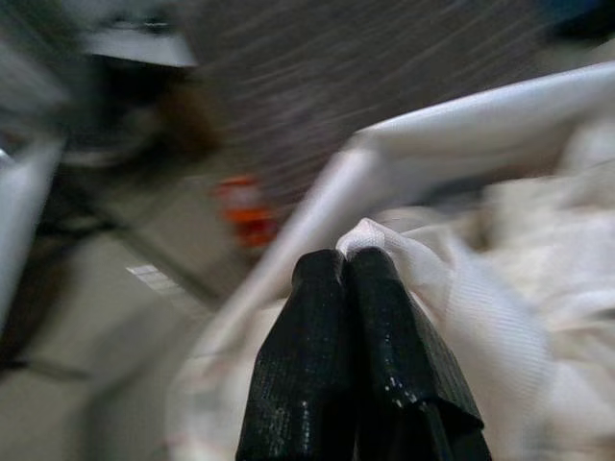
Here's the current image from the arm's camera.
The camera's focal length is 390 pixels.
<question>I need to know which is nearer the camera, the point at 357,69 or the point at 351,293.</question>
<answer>The point at 351,293 is in front.</answer>
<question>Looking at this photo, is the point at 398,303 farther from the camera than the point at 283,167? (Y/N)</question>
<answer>N.</answer>
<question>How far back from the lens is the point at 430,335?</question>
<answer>I'd estimate 65 millimeters.</answer>
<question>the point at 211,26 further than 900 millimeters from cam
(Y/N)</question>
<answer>N.</answer>
